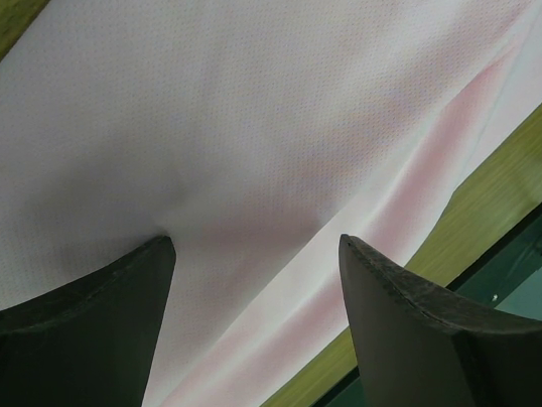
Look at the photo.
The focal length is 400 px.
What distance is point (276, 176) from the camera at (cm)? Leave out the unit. 15.9
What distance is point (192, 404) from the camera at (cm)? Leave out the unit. 23.1
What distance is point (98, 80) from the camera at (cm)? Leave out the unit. 10.3
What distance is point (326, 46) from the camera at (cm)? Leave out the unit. 13.4
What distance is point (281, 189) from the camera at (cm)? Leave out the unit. 16.5
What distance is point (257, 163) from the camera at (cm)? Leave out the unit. 14.8
